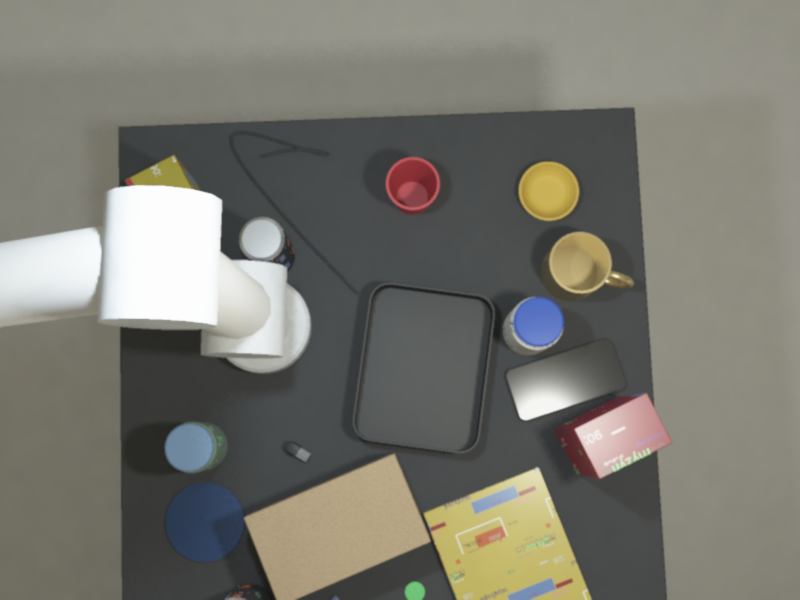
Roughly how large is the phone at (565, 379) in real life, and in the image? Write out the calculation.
True span ≈ 14.4 cm
Edges: (511, 397), (618, 362)
Span in the image = √((618 − 511)² + (397 − 362)²) = 113 px
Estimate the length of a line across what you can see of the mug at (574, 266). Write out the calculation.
True span ≈ 8.7 cm
Edges: (541, 274), (610, 258)
Span in the image = √((610 − 541)² + (274 − 258)²) = 71 px
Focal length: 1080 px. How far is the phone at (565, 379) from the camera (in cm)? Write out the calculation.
Depth = focal length × true span / span in the image = 1080 × 14.4 / 113 = 137.6 cm
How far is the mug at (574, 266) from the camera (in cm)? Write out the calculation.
Depth = focal length × true span / span in the image = 1080 × 8.7 / 71 = 132.3 cm
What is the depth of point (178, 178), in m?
1.26
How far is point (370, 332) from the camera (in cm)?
137.6
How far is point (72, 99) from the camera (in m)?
2.34
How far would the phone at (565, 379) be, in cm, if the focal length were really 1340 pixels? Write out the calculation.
Depth = focal length × true span / span in the image = 1340 × 14.4 / 113 = 170.8 cm
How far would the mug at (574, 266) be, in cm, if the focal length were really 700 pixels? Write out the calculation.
Depth = focal length × true span / span in the image = 700 × 8.7 / 71 = 85.8 cm
